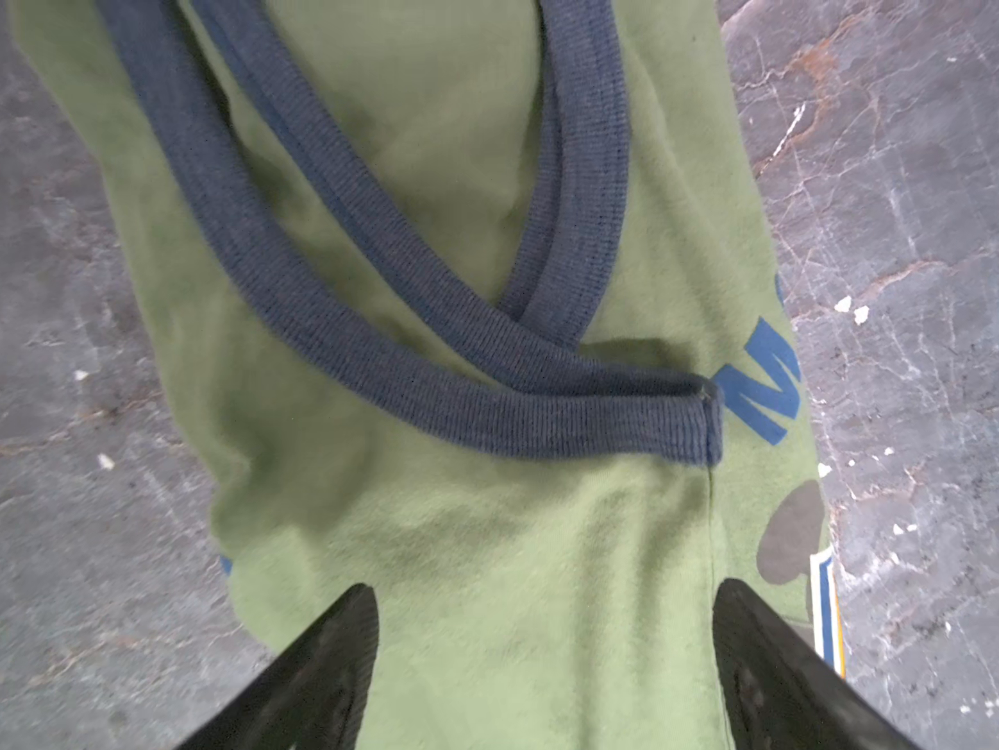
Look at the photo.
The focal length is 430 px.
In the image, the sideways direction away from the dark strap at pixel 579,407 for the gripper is left.
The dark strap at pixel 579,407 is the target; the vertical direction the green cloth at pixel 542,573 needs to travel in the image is up.
